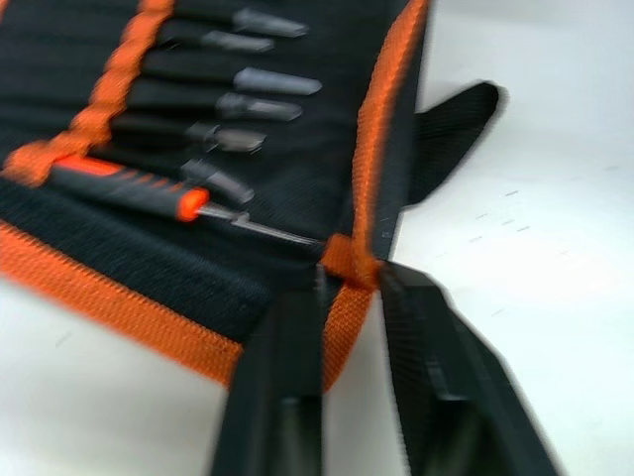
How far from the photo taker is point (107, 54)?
13.2cm

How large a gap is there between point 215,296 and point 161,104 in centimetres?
6.7

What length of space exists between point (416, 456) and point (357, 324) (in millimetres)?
34

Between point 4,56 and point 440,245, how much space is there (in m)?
0.158

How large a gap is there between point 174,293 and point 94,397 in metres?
0.036

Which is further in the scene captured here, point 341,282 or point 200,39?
point 200,39

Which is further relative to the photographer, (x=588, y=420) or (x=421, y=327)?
(x=588, y=420)

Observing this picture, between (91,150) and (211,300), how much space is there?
62mm

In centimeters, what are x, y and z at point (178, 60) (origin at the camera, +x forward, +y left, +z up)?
(13.1, 4.7, 6.0)

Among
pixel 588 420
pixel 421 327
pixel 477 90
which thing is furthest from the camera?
pixel 477 90

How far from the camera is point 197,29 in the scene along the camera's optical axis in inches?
5.41

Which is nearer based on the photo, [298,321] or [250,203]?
[298,321]

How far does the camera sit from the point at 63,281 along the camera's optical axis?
10.1 centimetres

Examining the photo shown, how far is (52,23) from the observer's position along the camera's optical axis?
0.138 meters

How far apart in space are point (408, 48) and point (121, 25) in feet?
0.334

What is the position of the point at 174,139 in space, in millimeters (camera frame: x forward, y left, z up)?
(120, 45, 30)

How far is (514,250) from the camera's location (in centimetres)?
11.9

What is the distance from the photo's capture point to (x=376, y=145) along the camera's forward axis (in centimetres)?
11.3

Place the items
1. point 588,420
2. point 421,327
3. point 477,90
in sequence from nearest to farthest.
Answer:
point 421,327
point 588,420
point 477,90

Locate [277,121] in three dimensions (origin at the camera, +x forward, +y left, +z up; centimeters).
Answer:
(12.5, 1.3, 3.7)

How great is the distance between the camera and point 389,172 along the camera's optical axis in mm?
111

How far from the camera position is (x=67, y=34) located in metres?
0.135

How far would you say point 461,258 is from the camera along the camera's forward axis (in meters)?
0.118
